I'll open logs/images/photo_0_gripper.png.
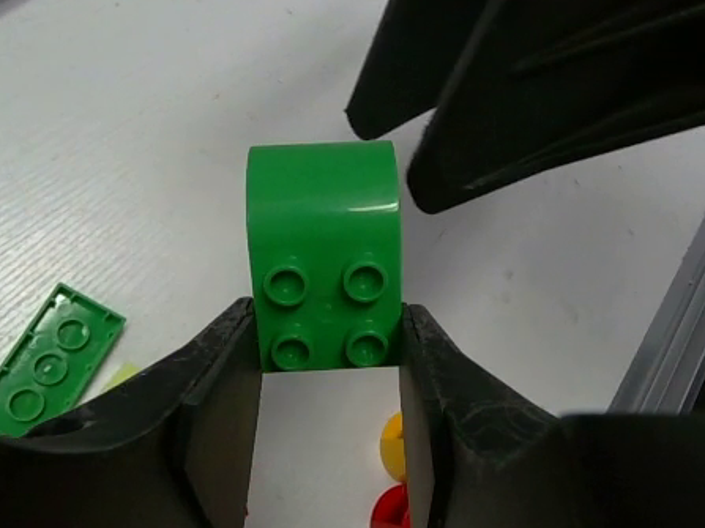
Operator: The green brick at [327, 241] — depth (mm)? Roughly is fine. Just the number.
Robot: 127
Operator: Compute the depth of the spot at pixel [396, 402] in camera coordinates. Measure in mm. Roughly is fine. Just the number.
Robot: 327
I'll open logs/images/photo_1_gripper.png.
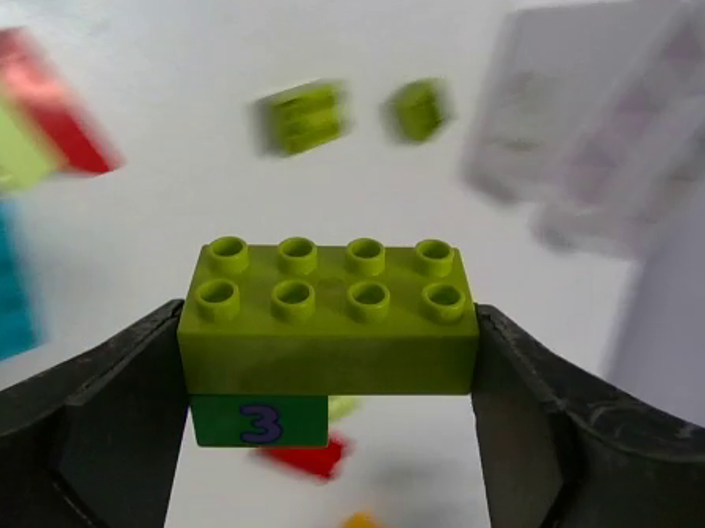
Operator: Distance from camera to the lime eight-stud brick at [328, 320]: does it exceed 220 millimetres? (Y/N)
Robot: N
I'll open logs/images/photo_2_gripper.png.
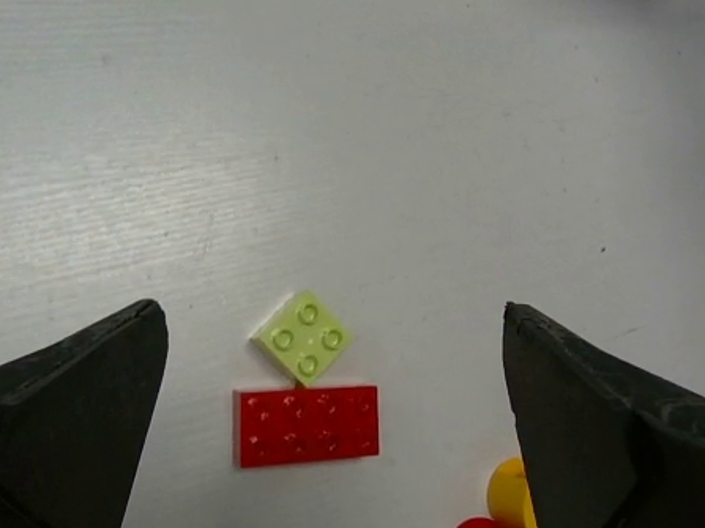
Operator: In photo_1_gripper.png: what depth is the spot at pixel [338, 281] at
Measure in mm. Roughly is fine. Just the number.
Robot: 140
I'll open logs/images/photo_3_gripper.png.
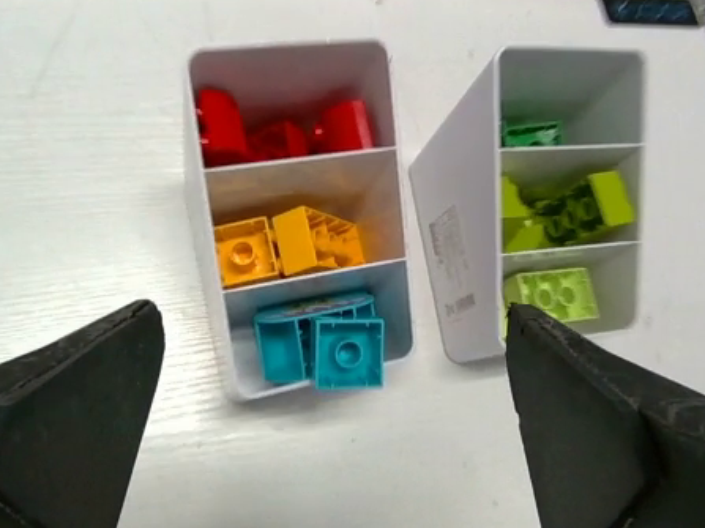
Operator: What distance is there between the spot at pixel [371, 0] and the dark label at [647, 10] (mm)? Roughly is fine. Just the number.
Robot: 264
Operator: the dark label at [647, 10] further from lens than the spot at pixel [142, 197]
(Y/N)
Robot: Y
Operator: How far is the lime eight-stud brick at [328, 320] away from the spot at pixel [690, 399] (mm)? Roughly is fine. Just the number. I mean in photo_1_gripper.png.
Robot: 850
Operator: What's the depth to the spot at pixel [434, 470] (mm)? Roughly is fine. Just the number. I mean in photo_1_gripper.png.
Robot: 568
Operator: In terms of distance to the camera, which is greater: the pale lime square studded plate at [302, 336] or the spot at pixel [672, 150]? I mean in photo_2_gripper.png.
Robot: spot at pixel [672, 150]
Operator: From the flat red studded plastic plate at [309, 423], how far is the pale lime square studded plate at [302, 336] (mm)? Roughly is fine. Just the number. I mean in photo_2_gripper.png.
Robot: 38
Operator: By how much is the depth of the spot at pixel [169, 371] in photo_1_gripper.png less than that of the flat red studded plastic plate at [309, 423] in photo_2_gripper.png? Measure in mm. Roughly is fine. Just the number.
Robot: 150
